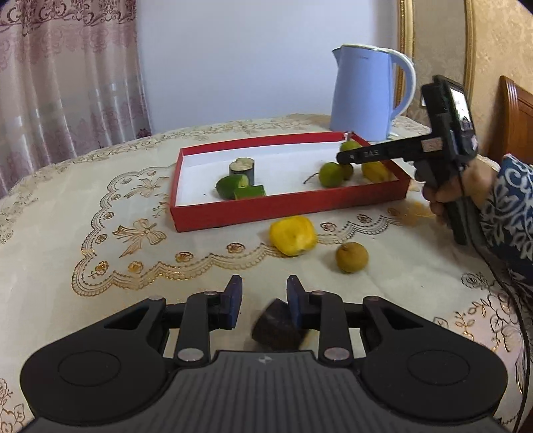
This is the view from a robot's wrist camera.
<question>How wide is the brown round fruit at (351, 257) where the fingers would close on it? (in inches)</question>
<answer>Around 1.2 inches across.</answer>
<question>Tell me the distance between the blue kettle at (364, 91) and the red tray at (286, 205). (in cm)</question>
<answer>About 39.4 centimetres, straight-line.</answer>
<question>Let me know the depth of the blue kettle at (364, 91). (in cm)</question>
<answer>Approximately 47.5 centimetres.</answer>
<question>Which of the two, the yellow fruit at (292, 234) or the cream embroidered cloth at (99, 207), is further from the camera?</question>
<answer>The cream embroidered cloth.</answer>
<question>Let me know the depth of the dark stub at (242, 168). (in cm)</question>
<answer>I'd say 32.3 centimetres.</answer>
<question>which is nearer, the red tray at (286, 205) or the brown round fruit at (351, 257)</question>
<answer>Looks like the brown round fruit.</answer>
